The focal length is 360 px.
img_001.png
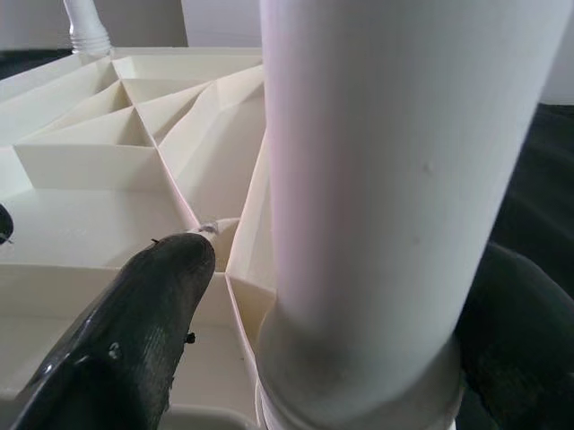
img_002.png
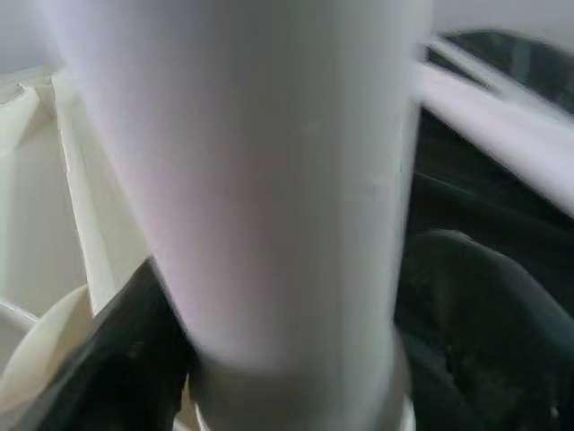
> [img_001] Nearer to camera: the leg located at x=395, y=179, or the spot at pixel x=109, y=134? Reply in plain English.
Pretty sure it's the leg located at x=395, y=179.
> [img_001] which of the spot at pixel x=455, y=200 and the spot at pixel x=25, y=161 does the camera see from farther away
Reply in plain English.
The spot at pixel x=25, y=161 is deeper.
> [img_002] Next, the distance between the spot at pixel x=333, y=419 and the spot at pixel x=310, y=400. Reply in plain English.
The distance is about 0.6 cm.
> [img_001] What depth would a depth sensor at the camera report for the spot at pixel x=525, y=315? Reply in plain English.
Close to 6.1 cm.
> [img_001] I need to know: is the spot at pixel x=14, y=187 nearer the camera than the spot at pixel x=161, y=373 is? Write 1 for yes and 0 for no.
0
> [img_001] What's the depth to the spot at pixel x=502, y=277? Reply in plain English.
6.6 cm or so.
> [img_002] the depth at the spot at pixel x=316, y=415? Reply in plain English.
Estimated at 6.3 cm.
